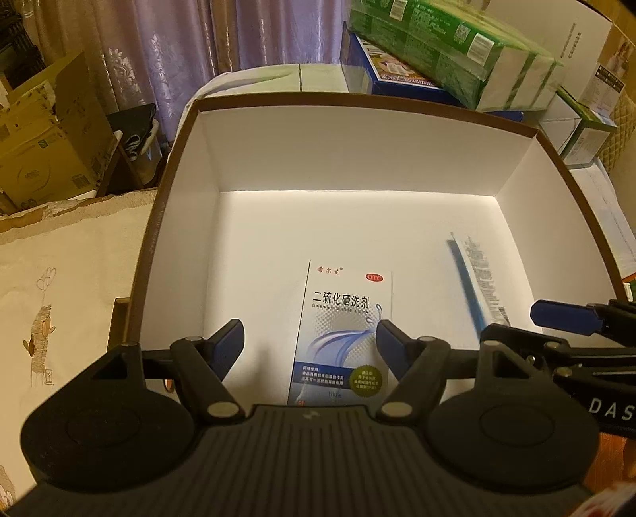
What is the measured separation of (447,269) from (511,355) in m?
0.208

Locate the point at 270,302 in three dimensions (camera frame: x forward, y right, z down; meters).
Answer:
(0.248, -0.034, 0.042)

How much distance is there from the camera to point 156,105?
1218 millimetres

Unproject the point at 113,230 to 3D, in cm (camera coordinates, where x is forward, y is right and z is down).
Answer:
(60.9, -48.3, -5.6)

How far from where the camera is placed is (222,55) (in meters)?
1.026

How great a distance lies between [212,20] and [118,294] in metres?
1.100

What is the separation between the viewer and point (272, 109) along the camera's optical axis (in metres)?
0.219

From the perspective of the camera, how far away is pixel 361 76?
0.333 metres

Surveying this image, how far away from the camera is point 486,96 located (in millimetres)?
252

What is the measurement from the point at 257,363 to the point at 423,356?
6.51 inches

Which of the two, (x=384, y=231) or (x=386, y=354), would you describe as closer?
(x=386, y=354)

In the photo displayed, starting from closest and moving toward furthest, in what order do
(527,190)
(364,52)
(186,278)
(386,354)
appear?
(386,354)
(186,278)
(527,190)
(364,52)

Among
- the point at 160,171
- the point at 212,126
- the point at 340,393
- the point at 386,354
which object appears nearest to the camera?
the point at 386,354

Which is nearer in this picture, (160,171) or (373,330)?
(373,330)

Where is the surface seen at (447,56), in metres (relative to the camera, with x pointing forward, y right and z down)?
(0.249, 0.150, -0.217)

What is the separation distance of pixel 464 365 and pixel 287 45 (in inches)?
54.45

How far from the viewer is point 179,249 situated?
0.183 m

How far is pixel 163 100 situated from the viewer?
3.993 ft

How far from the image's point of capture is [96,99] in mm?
689

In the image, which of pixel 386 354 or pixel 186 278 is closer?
pixel 386 354

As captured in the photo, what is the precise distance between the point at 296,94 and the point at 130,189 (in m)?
1.222

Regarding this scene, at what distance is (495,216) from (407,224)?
12.6cm

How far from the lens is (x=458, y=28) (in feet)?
0.711
